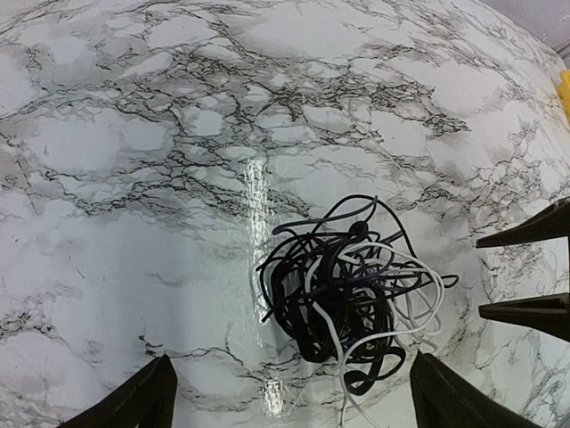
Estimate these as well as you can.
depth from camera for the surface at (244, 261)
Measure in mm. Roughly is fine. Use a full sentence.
The estimated depth of the surface at (244, 261) from the camera is 182 mm.

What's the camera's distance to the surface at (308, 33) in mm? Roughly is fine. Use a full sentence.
The camera sees the surface at (308, 33) at a depth of 238 mm.

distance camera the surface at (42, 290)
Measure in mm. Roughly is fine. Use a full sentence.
The distance between the lens and the surface at (42, 290) is 144 mm.

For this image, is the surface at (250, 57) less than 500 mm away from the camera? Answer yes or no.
yes

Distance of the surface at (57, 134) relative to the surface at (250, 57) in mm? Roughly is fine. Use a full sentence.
From the surface at (250, 57) to the surface at (57, 134) it is 160 mm.

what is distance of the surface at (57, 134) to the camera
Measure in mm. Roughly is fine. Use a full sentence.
The surface at (57, 134) appears at a camera distance of 165 mm.

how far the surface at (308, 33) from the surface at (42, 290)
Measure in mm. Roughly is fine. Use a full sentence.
The actual distance between the surface at (308, 33) and the surface at (42, 290) is close to 293 mm.

